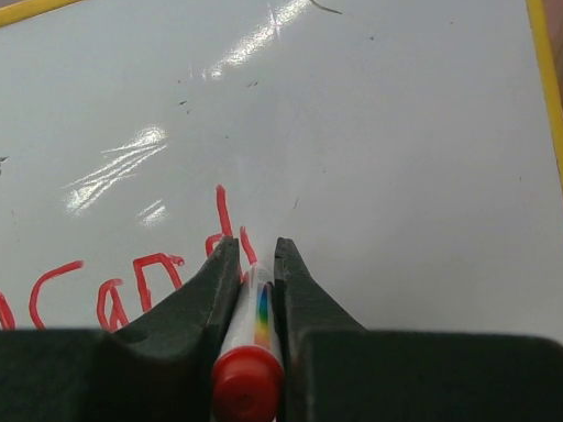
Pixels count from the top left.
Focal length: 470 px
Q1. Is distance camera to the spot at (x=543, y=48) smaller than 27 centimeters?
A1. yep

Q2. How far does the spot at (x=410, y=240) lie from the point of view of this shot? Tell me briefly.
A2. The estimated depth of the spot at (x=410, y=240) from the camera is 19.4 centimeters.

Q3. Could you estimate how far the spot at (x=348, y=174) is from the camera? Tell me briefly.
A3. The spot at (x=348, y=174) has a depth from the camera of 18.5 centimeters.

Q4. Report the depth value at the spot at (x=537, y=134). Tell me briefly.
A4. Measured from the camera, the spot at (x=537, y=134) is 18.7 centimeters away.

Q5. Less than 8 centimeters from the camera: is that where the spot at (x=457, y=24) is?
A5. nope

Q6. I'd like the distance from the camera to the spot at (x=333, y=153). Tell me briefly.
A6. From the lens, the spot at (x=333, y=153) is about 18.3 centimeters away.

